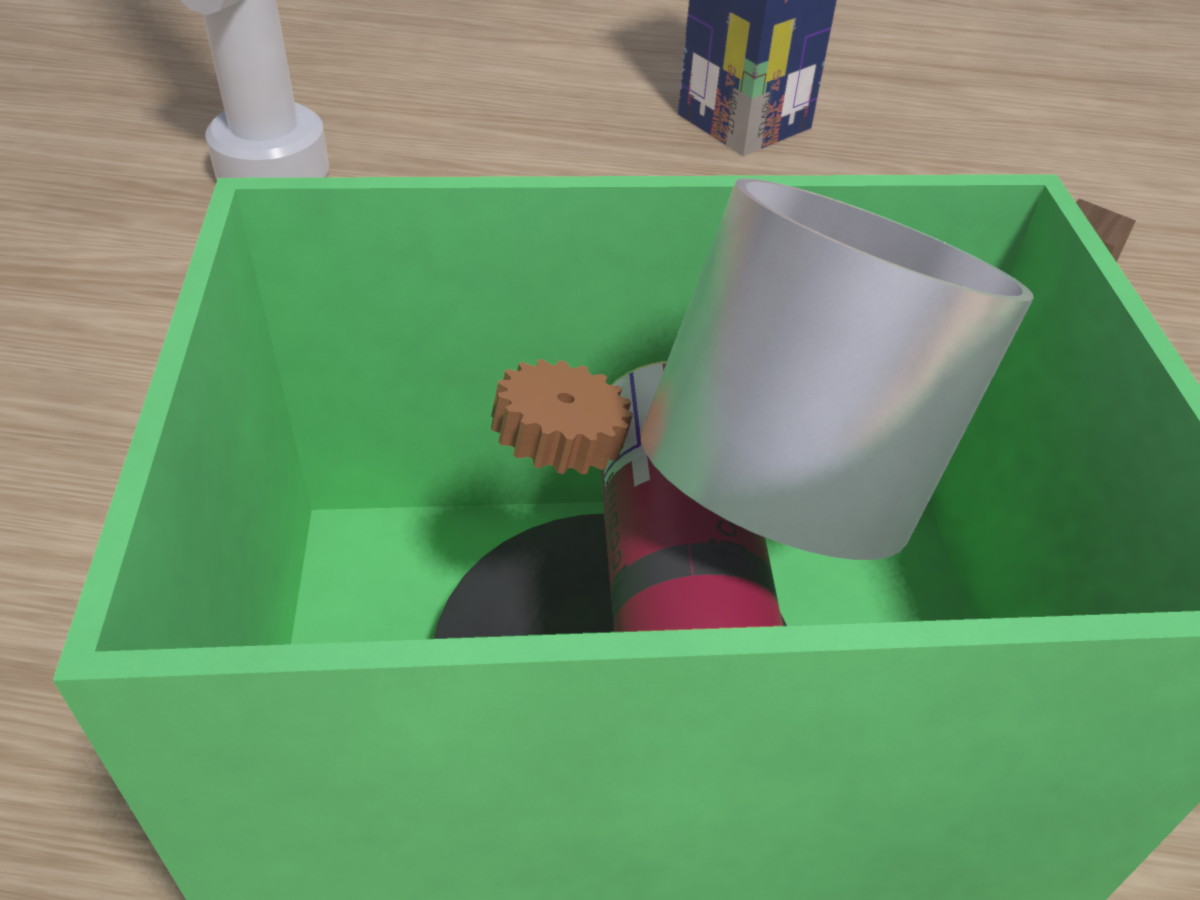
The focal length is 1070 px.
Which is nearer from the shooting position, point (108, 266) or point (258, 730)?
point (258, 730)

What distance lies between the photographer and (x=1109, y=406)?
347 mm

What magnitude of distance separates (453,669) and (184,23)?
75.4 cm

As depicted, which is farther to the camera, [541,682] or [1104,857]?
[1104,857]

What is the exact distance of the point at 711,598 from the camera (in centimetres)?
31.5

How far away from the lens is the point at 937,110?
2.535 feet

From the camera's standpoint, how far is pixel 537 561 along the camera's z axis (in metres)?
0.451

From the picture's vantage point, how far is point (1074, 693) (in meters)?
0.265

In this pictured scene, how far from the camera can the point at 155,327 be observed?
0.572 meters

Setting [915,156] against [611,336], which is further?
[915,156]

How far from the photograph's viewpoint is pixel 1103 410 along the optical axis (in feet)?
1.150

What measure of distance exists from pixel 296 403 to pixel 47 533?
0.138 m

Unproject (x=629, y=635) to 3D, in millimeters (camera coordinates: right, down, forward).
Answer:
(7, 42, 244)

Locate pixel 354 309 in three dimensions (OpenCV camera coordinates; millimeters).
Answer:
(-93, -53, 404)

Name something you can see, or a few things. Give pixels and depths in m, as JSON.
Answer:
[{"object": "mug", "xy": [826, 371], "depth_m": 0.272}]

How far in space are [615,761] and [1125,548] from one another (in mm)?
183

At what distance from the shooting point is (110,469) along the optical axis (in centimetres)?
50.0

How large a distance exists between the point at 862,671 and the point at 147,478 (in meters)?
0.183
